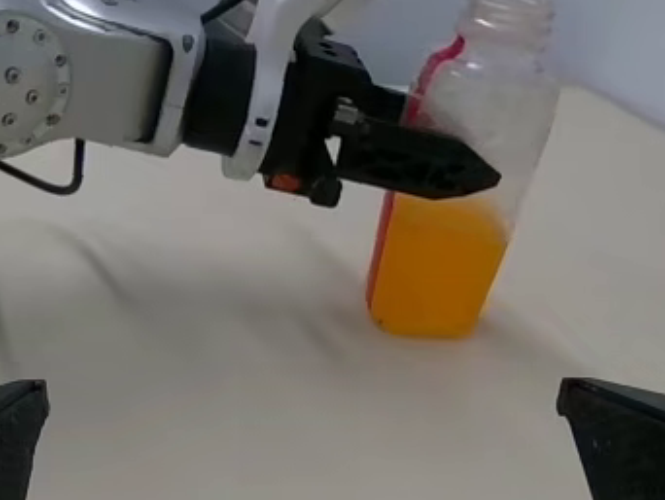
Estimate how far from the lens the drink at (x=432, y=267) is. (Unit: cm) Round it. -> Close to 36 centimetres.
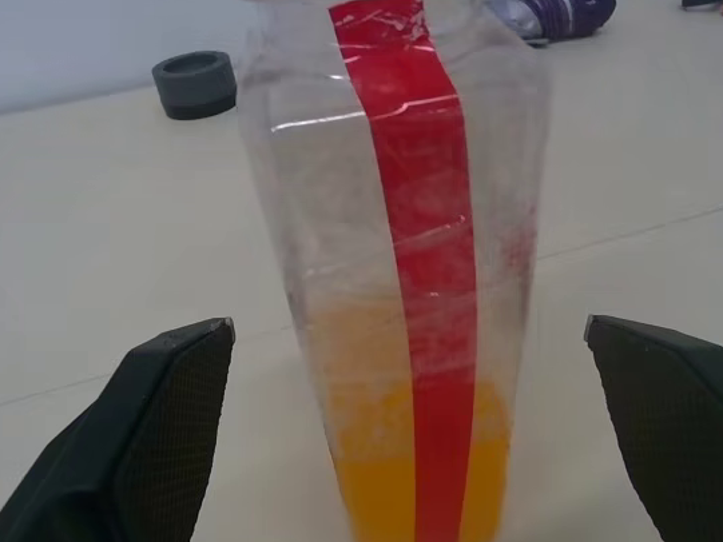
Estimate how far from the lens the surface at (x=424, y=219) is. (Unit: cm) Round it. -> Close to 9 centimetres.
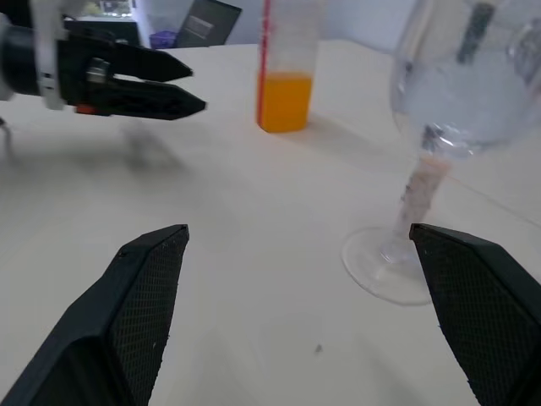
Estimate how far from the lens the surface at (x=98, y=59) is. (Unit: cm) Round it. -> Close to 24 centimetres.
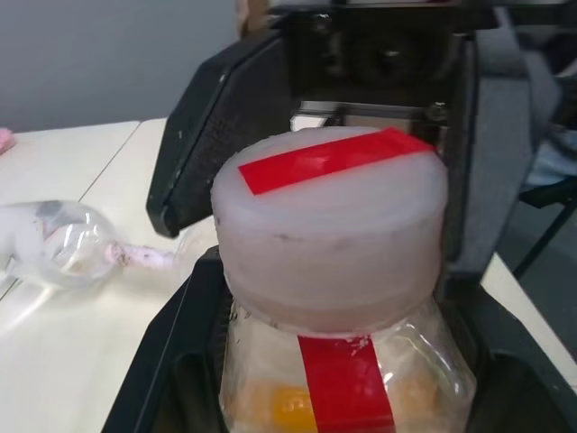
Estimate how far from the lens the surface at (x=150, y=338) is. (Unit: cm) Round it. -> Close to 6 centimetres.
